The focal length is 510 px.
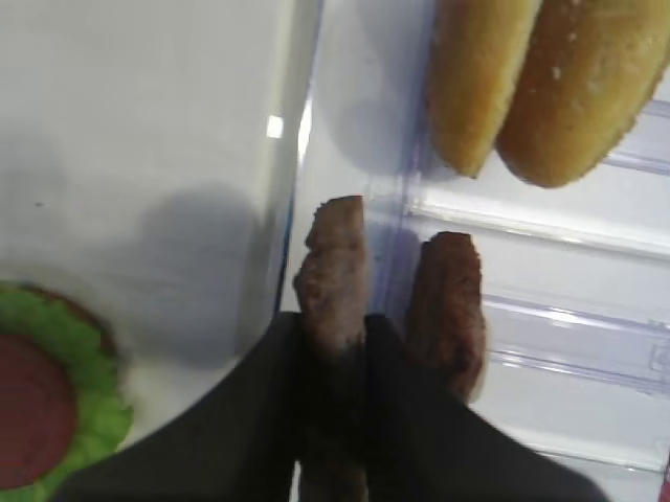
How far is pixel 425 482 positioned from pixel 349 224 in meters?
0.07

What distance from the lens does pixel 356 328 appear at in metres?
0.11

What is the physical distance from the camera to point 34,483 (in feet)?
0.81

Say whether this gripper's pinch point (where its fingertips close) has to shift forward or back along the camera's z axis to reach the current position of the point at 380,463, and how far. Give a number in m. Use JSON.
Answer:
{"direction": "back", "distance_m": 0.036}

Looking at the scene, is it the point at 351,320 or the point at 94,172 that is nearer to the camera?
the point at 351,320

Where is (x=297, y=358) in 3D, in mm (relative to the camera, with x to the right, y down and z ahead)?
(-8, 25, 103)

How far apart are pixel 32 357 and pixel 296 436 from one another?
0.18 metres

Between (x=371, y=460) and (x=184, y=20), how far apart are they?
221mm

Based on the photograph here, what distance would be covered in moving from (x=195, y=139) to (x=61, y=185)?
0.07 m

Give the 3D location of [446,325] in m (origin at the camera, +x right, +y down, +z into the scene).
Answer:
(0.037, 0.031, 0.175)

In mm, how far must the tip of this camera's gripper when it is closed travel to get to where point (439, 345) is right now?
65

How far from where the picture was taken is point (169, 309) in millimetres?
261

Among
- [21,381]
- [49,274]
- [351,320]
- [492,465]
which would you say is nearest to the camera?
[492,465]

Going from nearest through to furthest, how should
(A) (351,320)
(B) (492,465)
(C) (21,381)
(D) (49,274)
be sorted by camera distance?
(B) (492,465), (A) (351,320), (C) (21,381), (D) (49,274)

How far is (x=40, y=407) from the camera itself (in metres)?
0.24

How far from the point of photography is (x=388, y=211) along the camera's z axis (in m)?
0.26

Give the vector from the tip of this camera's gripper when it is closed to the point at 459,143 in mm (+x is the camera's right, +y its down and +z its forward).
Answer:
(43, -57, 56)

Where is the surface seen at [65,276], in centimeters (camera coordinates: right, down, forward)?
(-13.6, 2.1, 25.8)

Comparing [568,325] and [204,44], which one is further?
[568,325]

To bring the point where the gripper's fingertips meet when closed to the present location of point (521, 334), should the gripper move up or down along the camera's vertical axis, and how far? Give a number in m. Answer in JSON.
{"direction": "down", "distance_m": 0.026}

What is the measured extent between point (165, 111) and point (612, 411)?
277 mm

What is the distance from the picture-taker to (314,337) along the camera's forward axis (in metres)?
0.11

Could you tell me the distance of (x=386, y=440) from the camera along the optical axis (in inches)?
3.09

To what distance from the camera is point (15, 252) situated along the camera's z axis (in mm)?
256

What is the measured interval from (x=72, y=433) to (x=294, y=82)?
0.20 metres

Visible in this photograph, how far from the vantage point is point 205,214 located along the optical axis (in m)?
0.26

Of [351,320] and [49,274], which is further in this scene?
[49,274]
